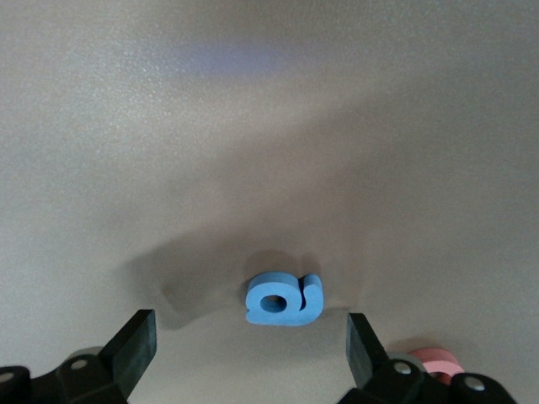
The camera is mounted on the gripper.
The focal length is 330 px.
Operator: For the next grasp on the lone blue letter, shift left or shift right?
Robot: From what I can see, right.
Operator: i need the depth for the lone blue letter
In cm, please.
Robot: It's 14.3 cm away.
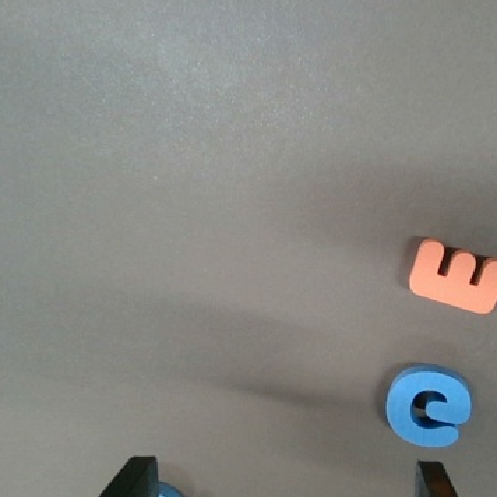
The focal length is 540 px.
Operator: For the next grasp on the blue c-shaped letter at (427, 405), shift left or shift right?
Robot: From what I can see, right.
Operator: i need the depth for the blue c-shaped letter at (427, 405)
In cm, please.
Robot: It's 20.7 cm away.
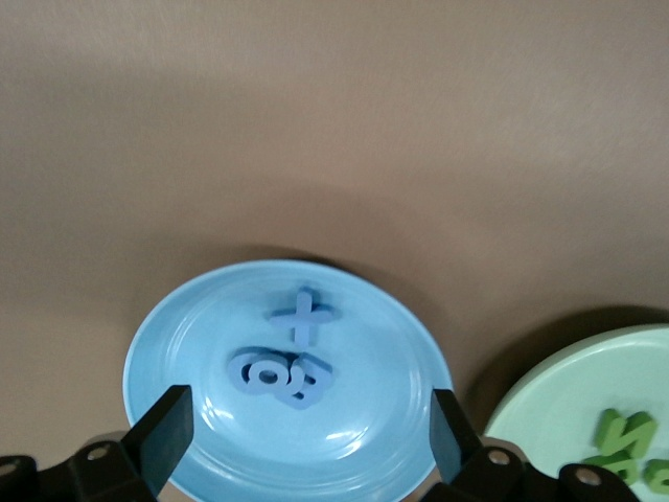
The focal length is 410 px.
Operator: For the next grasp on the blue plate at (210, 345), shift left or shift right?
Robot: From what I can see, left.
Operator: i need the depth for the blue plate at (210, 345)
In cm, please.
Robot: It's 25.0 cm away.
